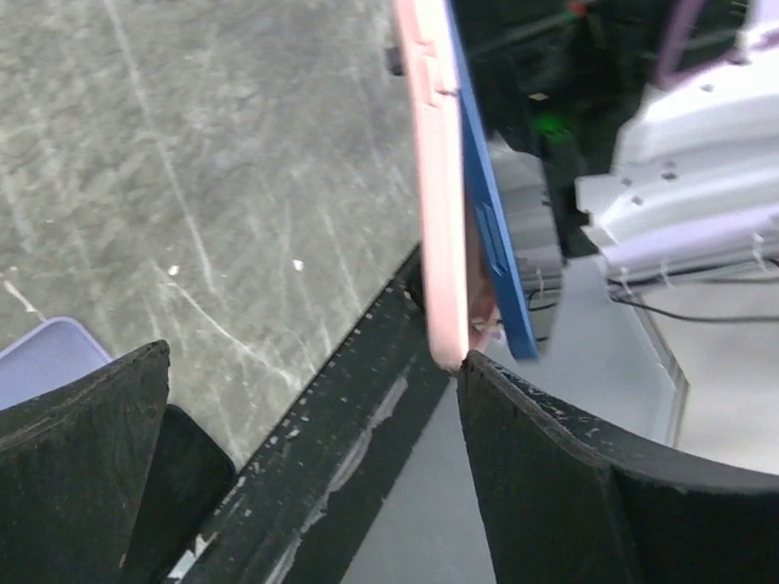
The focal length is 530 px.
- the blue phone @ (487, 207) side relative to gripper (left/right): Right.
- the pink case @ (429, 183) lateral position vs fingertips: 1.2 in to the right.
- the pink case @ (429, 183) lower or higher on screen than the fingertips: Higher.
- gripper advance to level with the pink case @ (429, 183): 1.2 in.
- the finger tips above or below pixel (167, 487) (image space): Above.
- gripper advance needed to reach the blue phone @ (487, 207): 1.1 in.
